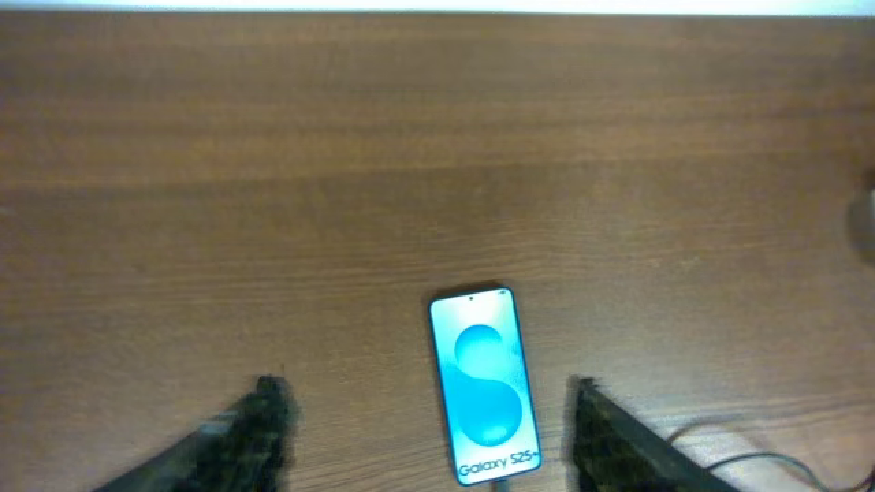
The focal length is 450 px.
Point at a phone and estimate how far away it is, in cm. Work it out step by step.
Pixel: (475, 323)
Opposite edges: (444, 392), (526, 379)
Span in pixels = sqrt((526 - 444)**2 + (392 - 379)**2) = 83 px
Actual span ~ 7.3 cm
Distance from the camera = focal length * actual span / span in pixels = 450 * 7.3 / 83 = 39.6 cm
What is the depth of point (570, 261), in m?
0.409
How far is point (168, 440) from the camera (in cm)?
34.3
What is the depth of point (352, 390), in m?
0.368
